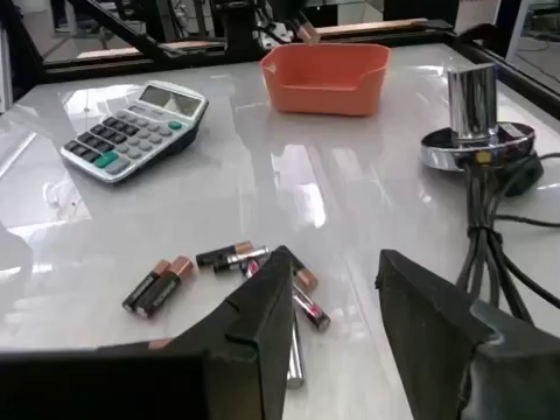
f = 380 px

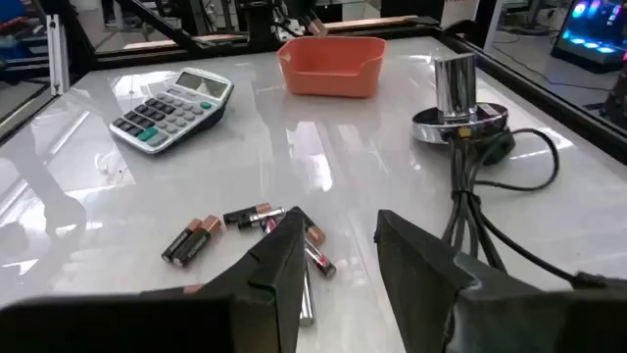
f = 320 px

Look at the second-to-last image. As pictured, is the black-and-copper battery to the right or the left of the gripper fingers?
Left.
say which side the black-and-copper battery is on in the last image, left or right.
Left.
